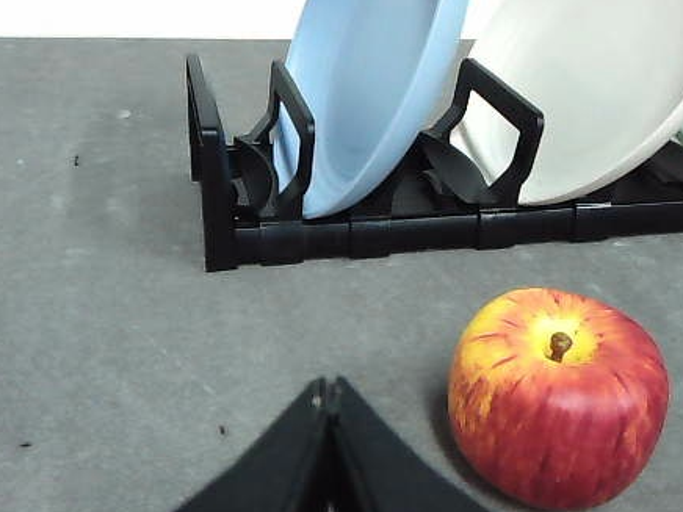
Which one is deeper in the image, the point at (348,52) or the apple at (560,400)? The point at (348,52)
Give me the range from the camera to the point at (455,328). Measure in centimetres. 34.8 centimetres
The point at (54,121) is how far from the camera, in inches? 20.2 inches
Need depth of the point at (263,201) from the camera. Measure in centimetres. 40.3 centimetres
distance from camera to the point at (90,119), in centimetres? 52.0 centimetres
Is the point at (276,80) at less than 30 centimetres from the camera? Nope
